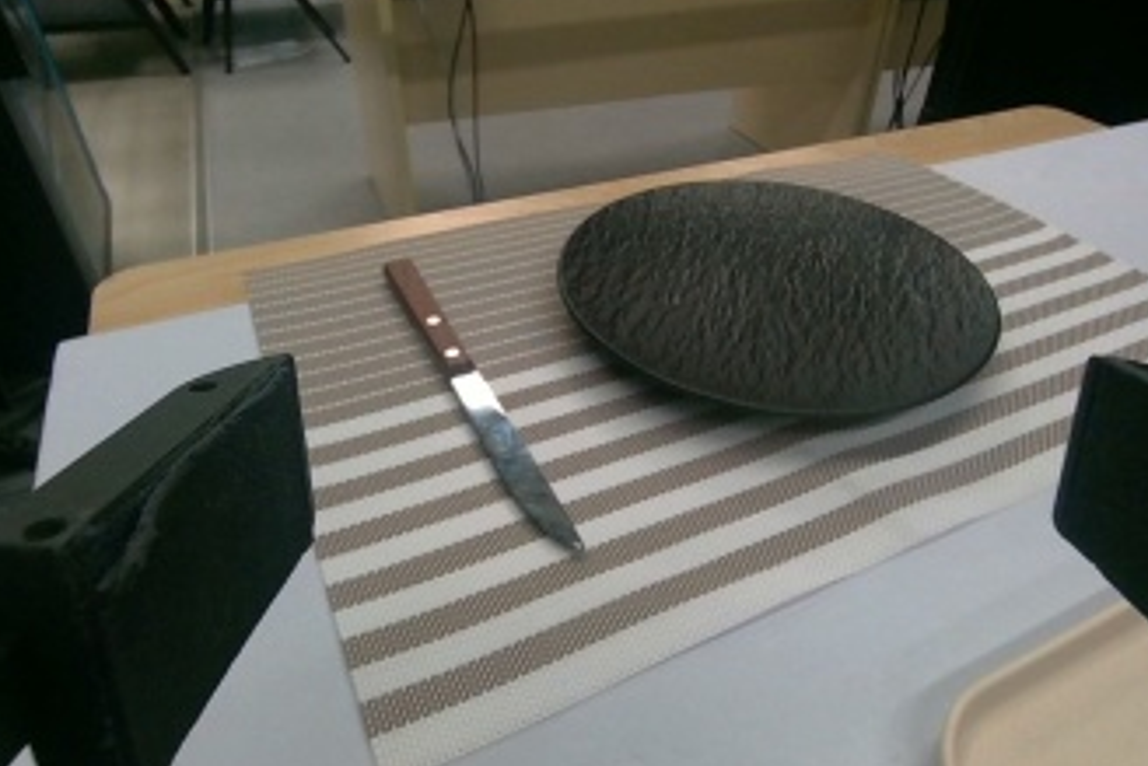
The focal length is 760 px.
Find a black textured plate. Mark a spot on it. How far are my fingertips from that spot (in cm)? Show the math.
Where the fingertips would meet: pixel (669, 381), depth ~ 11.2 cm
Black textured plate: pixel (764, 288), depth ~ 38.5 cm
Ahead = object depth - fingertip depth = 38.5 - 11.2 = 27.3 cm
Right of the fingertips ~ 7.2 cm
Down from the fingertips ~ -4.2 cm
Straight-line distance = sqrt(ahead**2 + right**2 + down**2) = sqrt(27.3**2 + 7.2**2 + (-4.2)**2) = 28.5 cm
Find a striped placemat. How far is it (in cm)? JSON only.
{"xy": [740, 508], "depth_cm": 28.0}
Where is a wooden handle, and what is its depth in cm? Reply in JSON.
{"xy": [404, 278], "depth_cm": 38.0}
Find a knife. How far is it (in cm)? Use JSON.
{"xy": [516, 466], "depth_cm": 28.6}
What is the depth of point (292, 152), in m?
2.203
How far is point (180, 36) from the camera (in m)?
2.971
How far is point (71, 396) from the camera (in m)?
0.318
